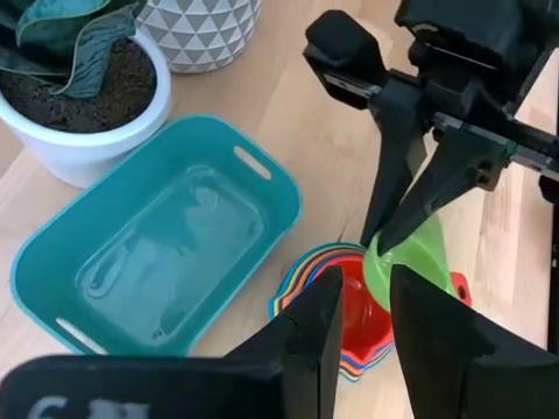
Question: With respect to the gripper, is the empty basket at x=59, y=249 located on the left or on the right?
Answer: left

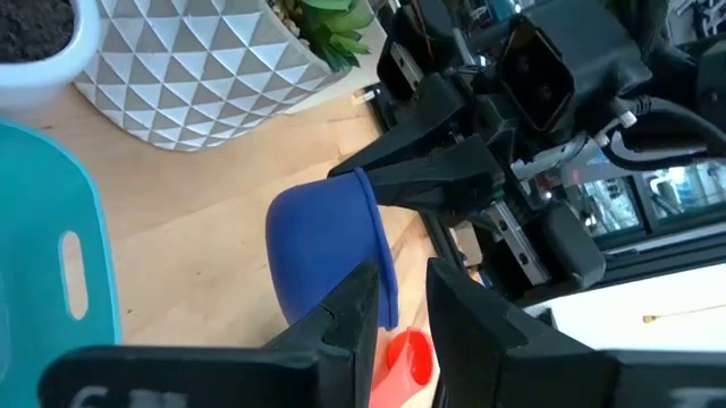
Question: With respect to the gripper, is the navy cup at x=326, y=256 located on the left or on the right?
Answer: left

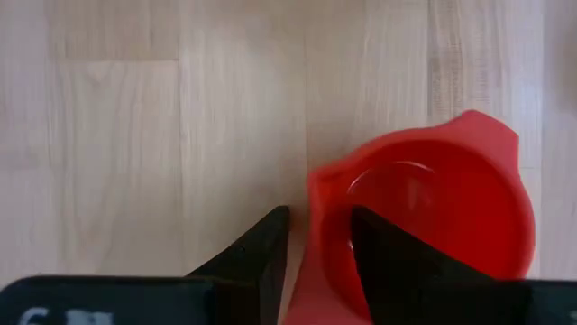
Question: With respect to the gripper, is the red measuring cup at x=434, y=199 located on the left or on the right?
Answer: right

